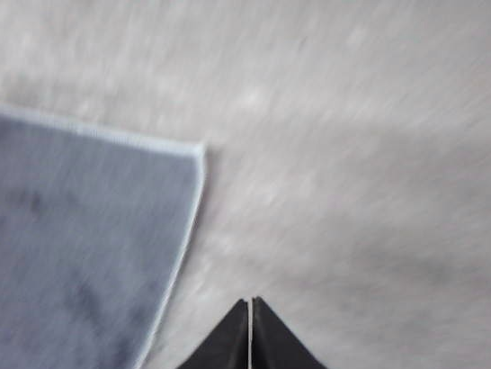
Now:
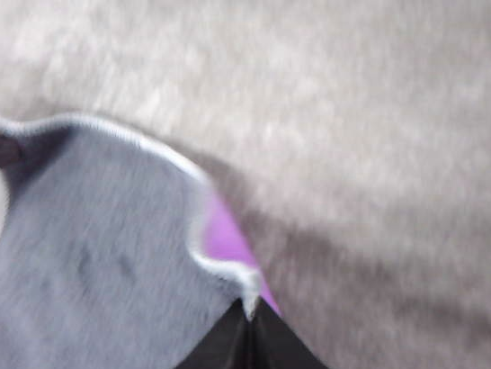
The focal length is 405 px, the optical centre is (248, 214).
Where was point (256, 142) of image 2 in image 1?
[157, 124]
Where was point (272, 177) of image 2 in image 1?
[167, 139]
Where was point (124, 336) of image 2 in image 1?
[73, 236]
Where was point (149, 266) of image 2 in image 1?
[90, 195]
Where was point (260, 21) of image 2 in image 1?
[156, 66]
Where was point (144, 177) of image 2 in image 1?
[83, 147]
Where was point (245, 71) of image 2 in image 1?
[148, 90]
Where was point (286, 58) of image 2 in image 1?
[171, 84]
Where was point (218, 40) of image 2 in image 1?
[131, 74]
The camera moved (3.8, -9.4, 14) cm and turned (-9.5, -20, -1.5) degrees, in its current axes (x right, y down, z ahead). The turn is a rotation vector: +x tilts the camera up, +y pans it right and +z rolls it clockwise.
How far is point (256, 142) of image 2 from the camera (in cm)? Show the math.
Match in image 1: (157, 124)
Lens distortion: small
With the camera's turn undone = (157, 124) rotated by (9.5, 20, 1.5) degrees = (303, 51)
Parallax in y = 51 - 142 = -91 px
Pixels from centre = 51 - 214 = -163 px
Depth = (focal length × move down - pixels from centre × move ahead) / parallax = (405 × (-9.4) - (-163) × 14) / (-91) = (-3807 - (-2282)) / (-91) = -1525 / (-91) = 16.8 cm
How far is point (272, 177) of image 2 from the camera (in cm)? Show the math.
Match in image 1: (167, 139)
Lens distortion: small
With the camera's turn undone = (167, 139) rotated by (9.5, 20, 1.5) degrees = (313, 67)
Parallax in y = 67 - 177 = -110 px
Pixels from centre = 67 - 214 = -147 px
Depth = (focal length × move down - pixels from centre × move ahead) / parallax = (405 × (-9.4) - (-147) × 14) / (-110) = (-3807 - (-2058)) / (-110) = -1749 / (-110) = 15.9 cm
